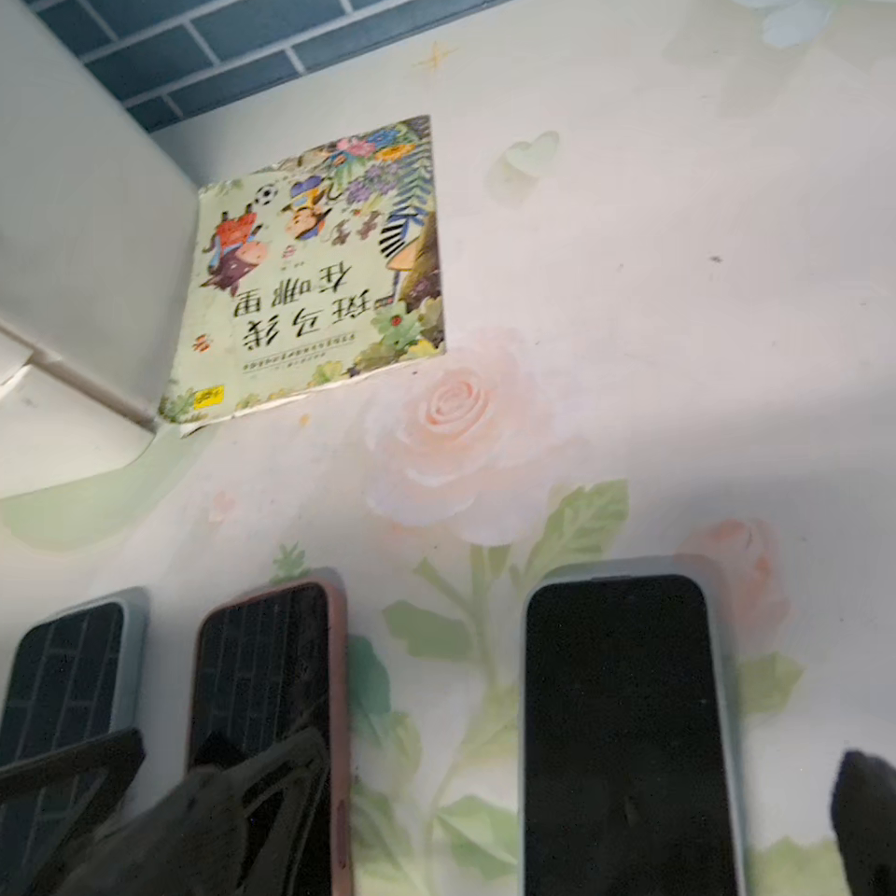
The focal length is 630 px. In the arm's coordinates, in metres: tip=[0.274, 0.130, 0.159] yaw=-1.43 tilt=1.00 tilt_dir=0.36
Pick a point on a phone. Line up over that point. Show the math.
Phone: pixel (633, 841)
Where the gripper would land: (655, 795)
Error right in the picture: about -0.009 m
Error up in the picture: about -0.013 m
Picture right, in the arm's axes = (cos(yaw), sin(yaw)) = (cos(-1.43), sin(-1.43)) = (0.140, -0.990)
Picture up, in the arm's axes = (-sin(yaw), cos(yaw)) = (0.990, 0.140)
Move = error right * picture right + error up * picture up = -0.009 * (0.140, -0.990) + (-0.013) * (0.990, 0.140) = (-0.014, 0.007) m
Goal = tip + move = (0.274, 0.130) + (-0.014, 0.007) = (0.260, 0.137) m
Distance to move = sqrt((-0.014)^2 + 0.007^2) = 0.016 m
Lined up to begin with (within 0.02 m)? 0.016 < 0.02, so yes
